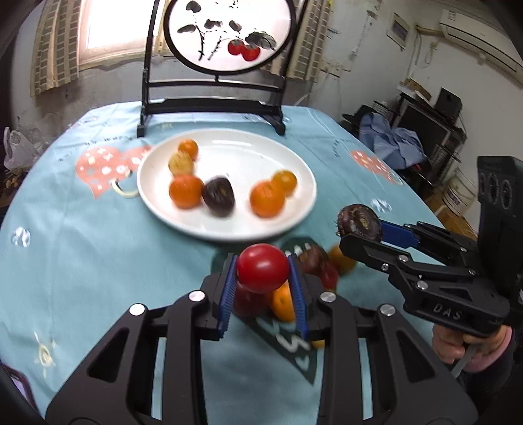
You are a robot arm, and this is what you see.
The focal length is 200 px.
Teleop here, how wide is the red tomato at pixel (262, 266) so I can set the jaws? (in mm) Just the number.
29
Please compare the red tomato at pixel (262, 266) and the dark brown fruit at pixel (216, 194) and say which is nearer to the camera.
red tomato
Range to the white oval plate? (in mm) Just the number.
352
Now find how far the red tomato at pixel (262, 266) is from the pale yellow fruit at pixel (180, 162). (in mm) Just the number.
217
